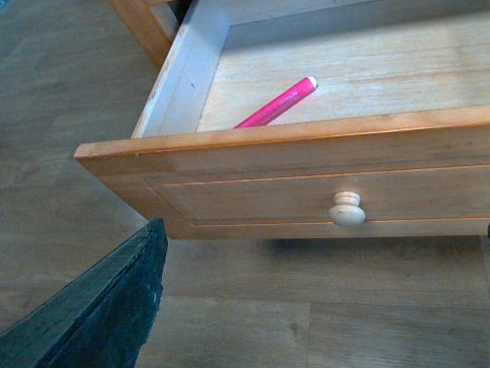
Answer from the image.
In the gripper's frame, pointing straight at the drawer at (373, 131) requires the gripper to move down.
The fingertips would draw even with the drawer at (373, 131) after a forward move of 12 centimetres.
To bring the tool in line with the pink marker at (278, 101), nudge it left.
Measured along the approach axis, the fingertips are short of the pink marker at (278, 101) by 29 centimetres.
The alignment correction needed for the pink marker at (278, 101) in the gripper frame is 2 centimetres left and 10 centimetres down.
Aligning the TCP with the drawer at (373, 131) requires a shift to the right.
